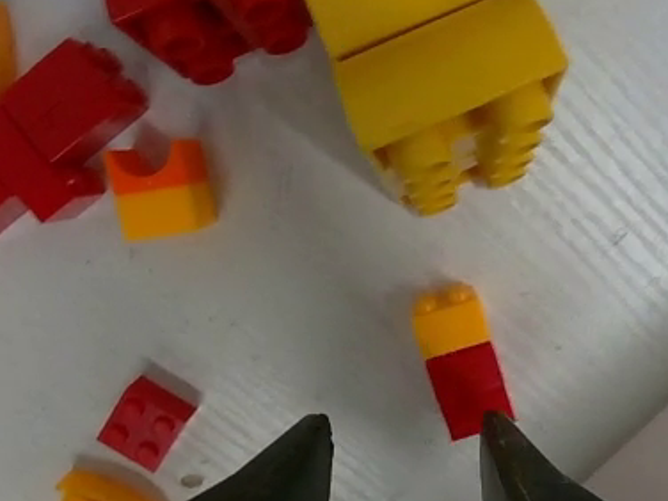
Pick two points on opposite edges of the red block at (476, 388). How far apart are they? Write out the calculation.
True span ~ 1.6 cm
Opposite edges: (437, 402), (503, 380)
Span in the image = sqrt((503 - 437)**2 + (402 - 380)**2) = 70 px
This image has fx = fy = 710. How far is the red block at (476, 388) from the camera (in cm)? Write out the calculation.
Depth = focal length * true span / span in the image = 710 * 1.6 / 70 = 16.2 cm
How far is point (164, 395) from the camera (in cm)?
16.8
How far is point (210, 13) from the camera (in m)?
0.124
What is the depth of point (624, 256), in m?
0.165
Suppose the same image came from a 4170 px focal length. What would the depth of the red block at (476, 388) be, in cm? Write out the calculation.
Depth = focal length * true span / span in the image = 4170 * 1.6 / 70 = 95.3 cm
